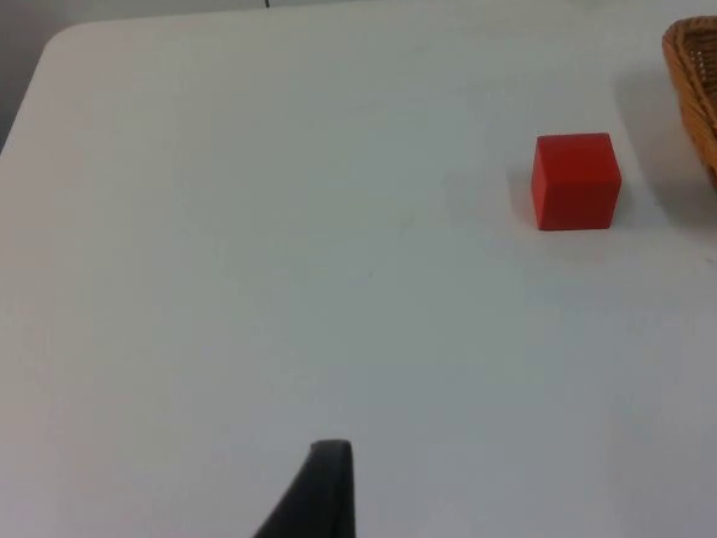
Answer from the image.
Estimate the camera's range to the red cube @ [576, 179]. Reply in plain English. The red cube @ [576, 179] lies at roughly 50.0 centimetres from the camera.
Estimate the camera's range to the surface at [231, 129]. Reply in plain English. The surface at [231, 129] lies at roughly 64.0 centimetres from the camera.
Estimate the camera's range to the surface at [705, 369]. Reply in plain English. The surface at [705, 369] lies at roughly 45.3 centimetres from the camera.
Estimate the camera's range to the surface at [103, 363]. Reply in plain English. The surface at [103, 363] lies at roughly 48.7 centimetres from the camera.
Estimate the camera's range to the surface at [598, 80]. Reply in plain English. The surface at [598, 80] lies at roughly 65.2 centimetres from the camera.
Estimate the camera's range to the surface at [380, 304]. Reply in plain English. The surface at [380, 304] lies at roughly 50.4 centimetres from the camera.
